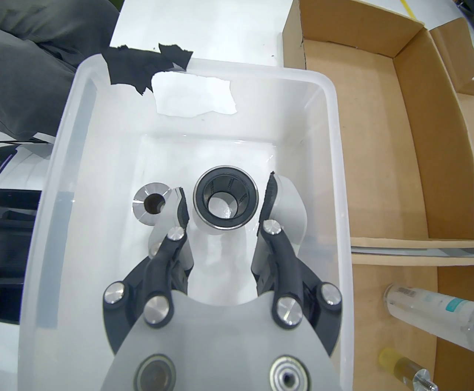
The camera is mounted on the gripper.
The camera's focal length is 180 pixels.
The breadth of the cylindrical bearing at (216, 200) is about 5.0 centimetres.
